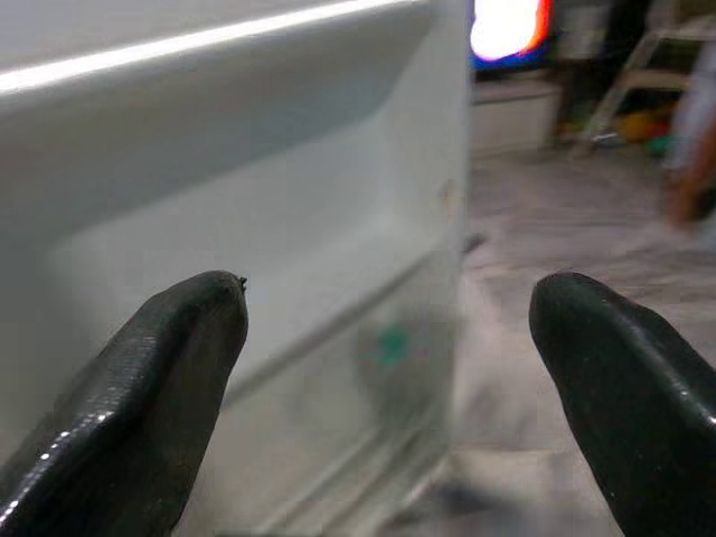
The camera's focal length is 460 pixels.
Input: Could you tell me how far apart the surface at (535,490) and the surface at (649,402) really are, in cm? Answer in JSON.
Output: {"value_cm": 93.7}
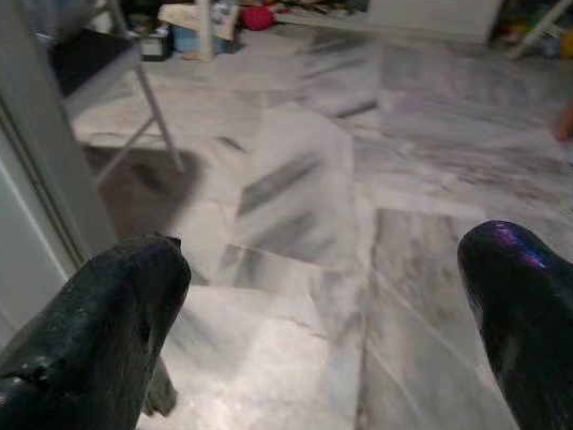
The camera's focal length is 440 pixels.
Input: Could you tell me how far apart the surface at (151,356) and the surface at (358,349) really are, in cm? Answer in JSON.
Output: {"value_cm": 88.4}
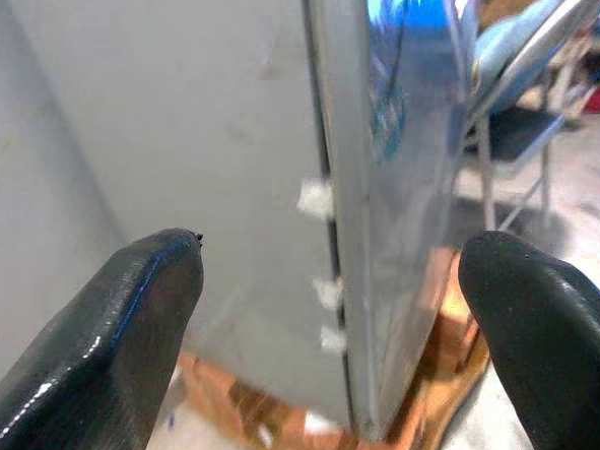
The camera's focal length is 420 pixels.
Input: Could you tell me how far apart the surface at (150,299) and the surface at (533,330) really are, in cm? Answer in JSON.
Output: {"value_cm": 6.8}
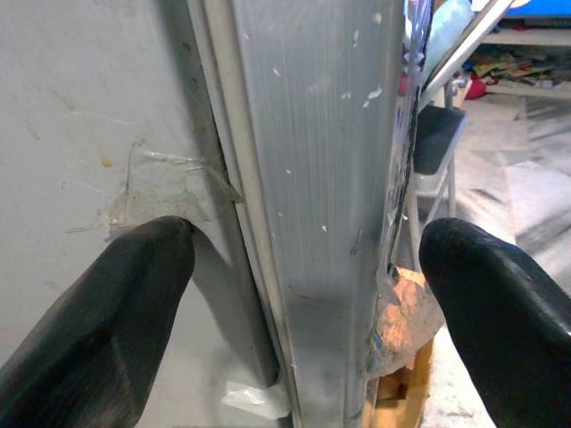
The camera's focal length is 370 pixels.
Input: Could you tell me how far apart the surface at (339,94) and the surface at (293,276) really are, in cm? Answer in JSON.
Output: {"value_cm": 5.2}
